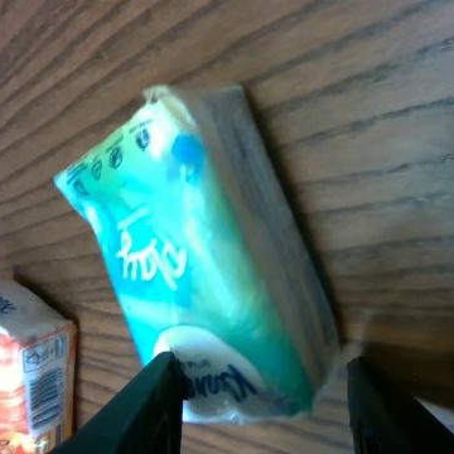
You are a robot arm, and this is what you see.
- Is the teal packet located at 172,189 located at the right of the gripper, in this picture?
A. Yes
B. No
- B.
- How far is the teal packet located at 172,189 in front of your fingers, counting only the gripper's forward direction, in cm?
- 0.8 centimeters.
